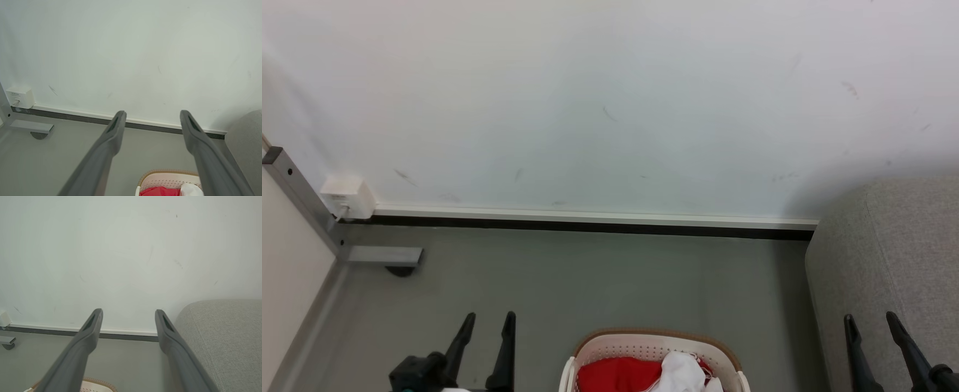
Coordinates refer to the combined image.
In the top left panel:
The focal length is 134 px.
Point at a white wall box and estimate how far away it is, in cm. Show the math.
Position in the image: (20, 97)
Opposite edges: (19, 86), (21, 108)
Span in the image = sqrt((21 - 19)^2 + (108 - 86)^2) = 22 px
Real span: about 10.4 cm
Distance from the camera = focal length * real span / span in the image = 134 * 10.4 / 22 = 63.3 cm
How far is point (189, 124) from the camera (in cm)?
8.8
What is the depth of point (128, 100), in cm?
67.9
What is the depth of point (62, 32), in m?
0.50
